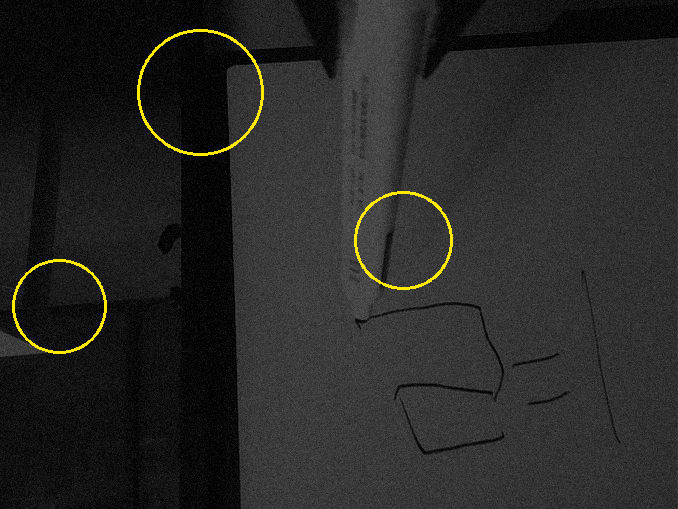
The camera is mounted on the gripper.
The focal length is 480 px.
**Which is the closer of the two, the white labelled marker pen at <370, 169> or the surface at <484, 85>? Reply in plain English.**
Comparing how far the white labelled marker pen at <370, 169> and the surface at <484, 85> are from the camera, the nearer is the white labelled marker pen at <370, 169>.

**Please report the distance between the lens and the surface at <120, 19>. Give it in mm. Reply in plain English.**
The surface at <120, 19> sits 1218mm from the camera.

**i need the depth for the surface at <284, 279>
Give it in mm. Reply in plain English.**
Seen from the camera, the surface at <284, 279> lies at a depth of 384mm.

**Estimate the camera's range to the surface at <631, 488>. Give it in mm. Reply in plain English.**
The camera is separated from the surface at <631, 488> by 331mm.

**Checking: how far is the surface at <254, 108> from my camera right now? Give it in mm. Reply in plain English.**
The surface at <254, 108> sits 441mm from the camera.

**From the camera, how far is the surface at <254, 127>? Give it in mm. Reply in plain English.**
The surface at <254, 127> appears at a camera distance of 434mm.

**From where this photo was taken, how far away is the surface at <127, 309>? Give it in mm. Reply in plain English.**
In camera coordinates, the surface at <127, 309> has a depth of 2977mm.

